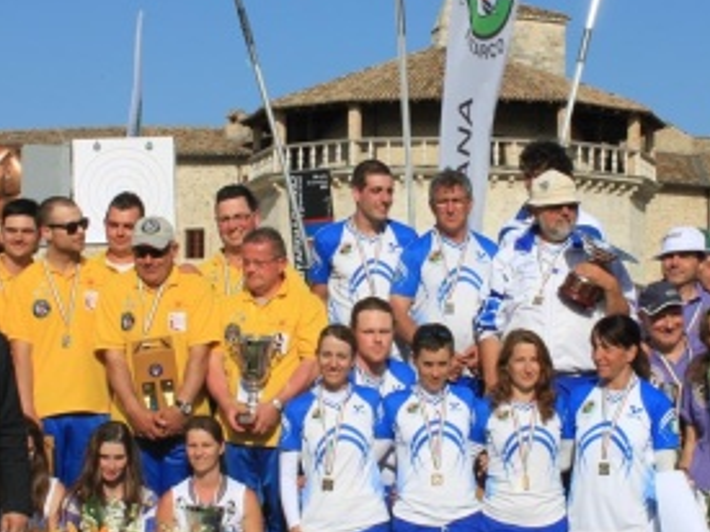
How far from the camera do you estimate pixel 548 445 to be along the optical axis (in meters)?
7.61

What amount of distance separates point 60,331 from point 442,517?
2275 mm

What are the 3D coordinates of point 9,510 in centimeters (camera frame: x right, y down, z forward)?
(-148, 104, 676)

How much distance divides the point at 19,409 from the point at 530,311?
273cm

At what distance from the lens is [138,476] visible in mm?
7789

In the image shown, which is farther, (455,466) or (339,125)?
(339,125)

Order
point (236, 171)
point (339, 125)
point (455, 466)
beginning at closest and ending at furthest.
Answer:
1. point (455, 466)
2. point (339, 125)
3. point (236, 171)

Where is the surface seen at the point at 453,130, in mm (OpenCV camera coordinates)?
(655, -904, 10620)

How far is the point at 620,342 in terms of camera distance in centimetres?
758

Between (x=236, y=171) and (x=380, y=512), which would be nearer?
(x=380, y=512)

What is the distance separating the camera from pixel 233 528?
774 centimetres

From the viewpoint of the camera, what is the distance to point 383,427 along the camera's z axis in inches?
302

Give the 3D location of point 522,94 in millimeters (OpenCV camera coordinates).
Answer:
(4908, -5017, 46522)

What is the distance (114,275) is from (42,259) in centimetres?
53

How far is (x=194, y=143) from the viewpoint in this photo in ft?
194

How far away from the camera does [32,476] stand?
23.8 ft

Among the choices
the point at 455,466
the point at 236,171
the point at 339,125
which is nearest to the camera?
the point at 455,466

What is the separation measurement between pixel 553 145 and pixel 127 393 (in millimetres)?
2577

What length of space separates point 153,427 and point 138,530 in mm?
678

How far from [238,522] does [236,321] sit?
3.61 ft

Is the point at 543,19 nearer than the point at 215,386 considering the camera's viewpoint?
No

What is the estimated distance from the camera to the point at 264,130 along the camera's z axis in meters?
53.4

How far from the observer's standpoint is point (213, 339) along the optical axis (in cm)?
816
